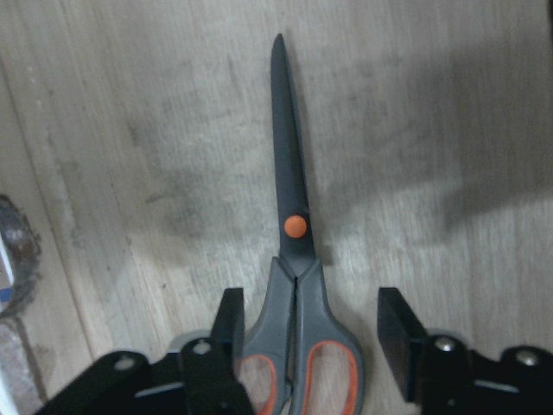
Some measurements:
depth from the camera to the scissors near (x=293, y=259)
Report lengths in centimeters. 18.3 centimeters
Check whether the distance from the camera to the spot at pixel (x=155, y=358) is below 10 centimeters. no
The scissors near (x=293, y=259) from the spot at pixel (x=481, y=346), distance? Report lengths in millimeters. 105 millimeters
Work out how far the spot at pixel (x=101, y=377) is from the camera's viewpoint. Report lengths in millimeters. 95 millimeters
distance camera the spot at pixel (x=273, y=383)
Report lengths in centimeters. 18.7 centimeters
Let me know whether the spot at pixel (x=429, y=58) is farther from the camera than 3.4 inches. yes
